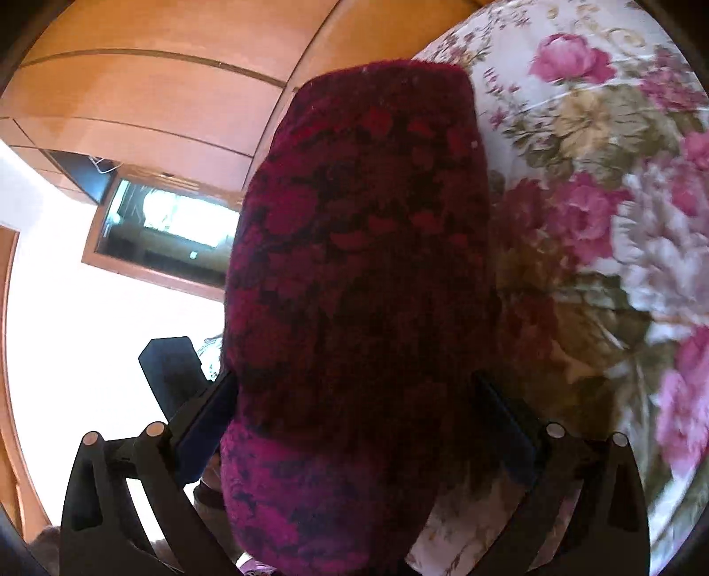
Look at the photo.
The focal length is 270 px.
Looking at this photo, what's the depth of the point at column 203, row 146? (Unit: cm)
71.0 centimeters

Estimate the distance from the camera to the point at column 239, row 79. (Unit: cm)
41.4 centimeters

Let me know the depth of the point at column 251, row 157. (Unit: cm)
77.4 centimeters

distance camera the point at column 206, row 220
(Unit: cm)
278.3 centimeters

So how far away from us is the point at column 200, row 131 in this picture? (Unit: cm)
61.8 centimeters

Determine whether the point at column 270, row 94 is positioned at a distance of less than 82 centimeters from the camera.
yes

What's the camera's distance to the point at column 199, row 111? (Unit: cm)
52.2 centimeters

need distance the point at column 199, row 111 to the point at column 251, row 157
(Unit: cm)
26.7 centimeters

